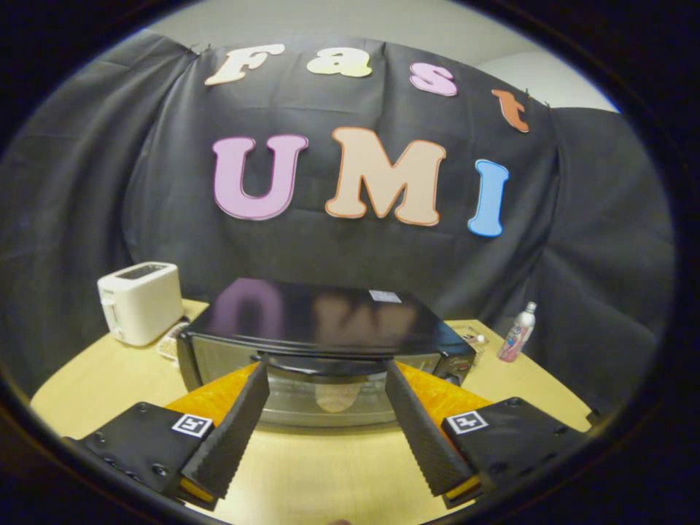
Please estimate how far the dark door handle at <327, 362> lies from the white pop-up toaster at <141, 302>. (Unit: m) The actual distance between the dark door handle at <327, 362> and the white pop-up toaster at <141, 302> is close to 0.417 m.
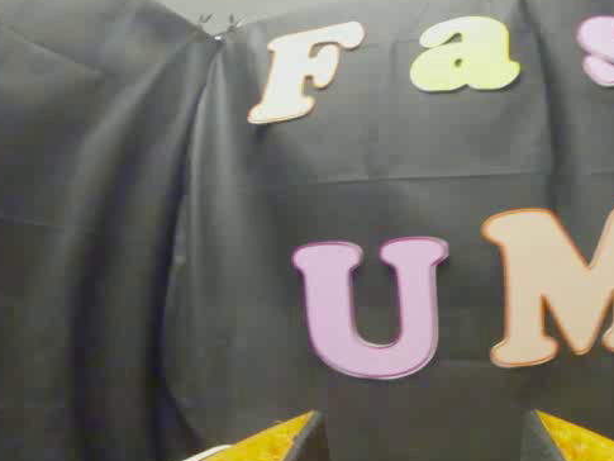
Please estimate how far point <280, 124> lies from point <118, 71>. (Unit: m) The actual distance between point <280, 124> and point <118, 71> is close to 0.479 m.
